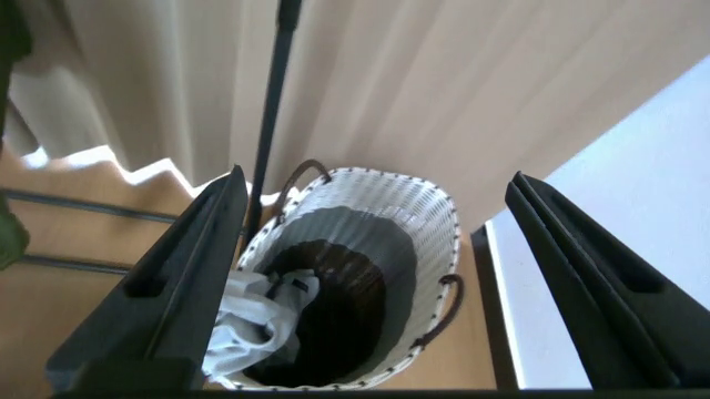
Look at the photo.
How much greater is the camera distance to the surface at (x=114, y=64) than to the surface at (x=475, y=36), in centimeters? Reply in plain English. 18.8 cm, approximately.
camera to the surface at (x=347, y=356) longer than camera to the surface at (x=134, y=62)? (yes/no) yes
camera to the surface at (x=385, y=305) distance pls
Use centimeters. Reply in plain English. Roughly 93.4 cm from the viewpoint.
Tell me the distance from the camera to the surface at (x=47, y=345). Use centimeters. Reply in plain English. I'd estimate 76.9 cm.
How far does the camera sit from the surface at (x=429, y=163), in centimeters? Reply in plain English. 88.4 cm from the camera.
